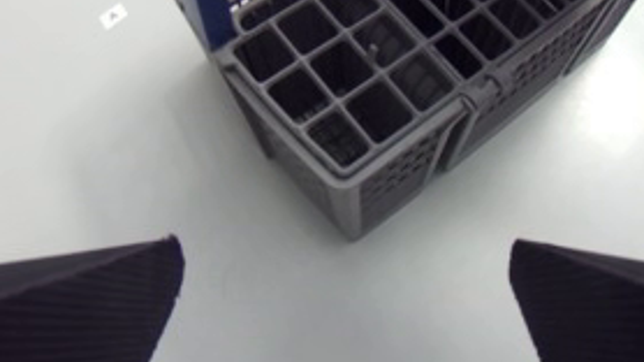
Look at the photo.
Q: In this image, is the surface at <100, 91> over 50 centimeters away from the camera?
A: no
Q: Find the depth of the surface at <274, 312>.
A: 26.3 centimeters
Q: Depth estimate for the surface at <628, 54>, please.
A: 28.8 centimeters
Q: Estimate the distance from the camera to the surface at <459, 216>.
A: 26.9 centimeters
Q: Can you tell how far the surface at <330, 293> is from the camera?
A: 26.3 centimeters
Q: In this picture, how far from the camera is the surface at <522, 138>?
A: 27.9 centimeters
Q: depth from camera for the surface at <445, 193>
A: 27.3 centimeters
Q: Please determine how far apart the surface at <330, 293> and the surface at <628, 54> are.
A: 23.6 centimeters
